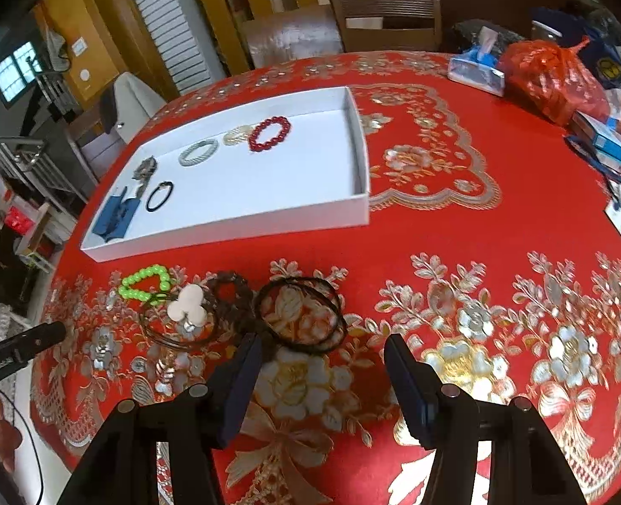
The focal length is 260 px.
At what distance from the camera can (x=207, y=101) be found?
46.6 cm

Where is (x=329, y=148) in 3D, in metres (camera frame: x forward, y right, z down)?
(0.261, 0.019, -0.110)

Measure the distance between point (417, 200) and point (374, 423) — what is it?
0.172 metres

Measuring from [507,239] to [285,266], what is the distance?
0.594ft

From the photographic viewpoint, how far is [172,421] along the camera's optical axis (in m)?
0.057

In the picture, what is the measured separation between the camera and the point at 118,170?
1.326ft

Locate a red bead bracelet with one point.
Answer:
[270, 133]

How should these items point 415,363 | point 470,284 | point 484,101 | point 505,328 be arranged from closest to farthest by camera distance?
point 415,363 < point 505,328 < point 470,284 < point 484,101

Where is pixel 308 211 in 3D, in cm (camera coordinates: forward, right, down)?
(18.5, -0.1, -2.9)

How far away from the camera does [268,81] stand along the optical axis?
44.5 cm

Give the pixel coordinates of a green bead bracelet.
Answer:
(145, 284)

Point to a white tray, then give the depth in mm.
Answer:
[231,231], 207 mm

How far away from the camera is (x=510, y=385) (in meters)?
0.112

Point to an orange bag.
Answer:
(548, 81)

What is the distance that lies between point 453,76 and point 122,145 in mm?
1096

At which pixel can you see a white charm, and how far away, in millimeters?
(191,307), 183 millimeters

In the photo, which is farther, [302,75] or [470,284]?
[302,75]

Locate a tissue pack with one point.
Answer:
(478, 69)

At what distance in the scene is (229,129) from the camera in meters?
0.335

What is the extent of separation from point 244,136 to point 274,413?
311 millimetres

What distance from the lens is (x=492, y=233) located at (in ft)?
0.567

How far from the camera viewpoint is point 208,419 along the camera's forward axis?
0.210 feet

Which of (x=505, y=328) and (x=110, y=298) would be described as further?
(x=110, y=298)
